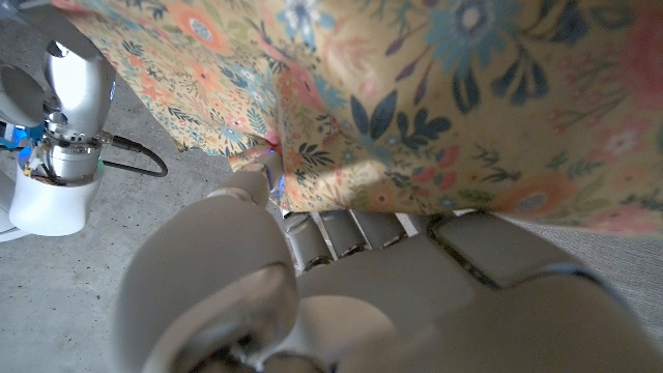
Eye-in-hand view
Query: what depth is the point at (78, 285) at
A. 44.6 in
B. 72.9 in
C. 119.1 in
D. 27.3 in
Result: D.
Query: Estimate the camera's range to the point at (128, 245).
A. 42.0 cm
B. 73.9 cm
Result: B.
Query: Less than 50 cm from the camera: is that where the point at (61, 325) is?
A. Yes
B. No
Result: B.
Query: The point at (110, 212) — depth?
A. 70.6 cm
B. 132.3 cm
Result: A.
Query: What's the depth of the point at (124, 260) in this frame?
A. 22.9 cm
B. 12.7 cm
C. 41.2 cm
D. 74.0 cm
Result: D.
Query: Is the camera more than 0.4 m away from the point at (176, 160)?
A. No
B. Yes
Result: B.
